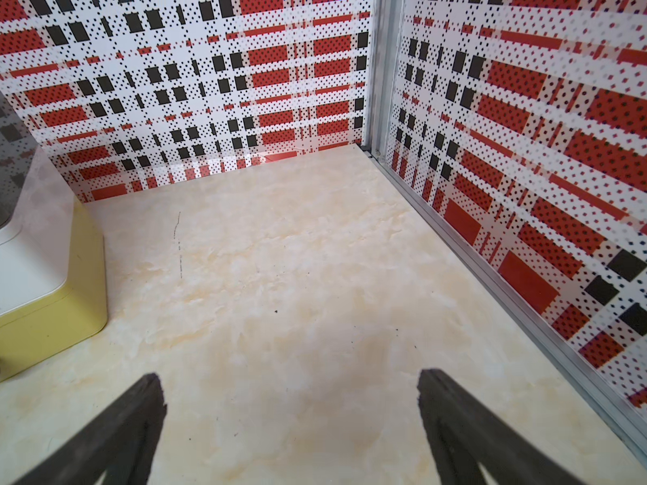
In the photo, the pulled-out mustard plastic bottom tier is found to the left of the gripper.
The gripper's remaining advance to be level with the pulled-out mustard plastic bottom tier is 134 mm.
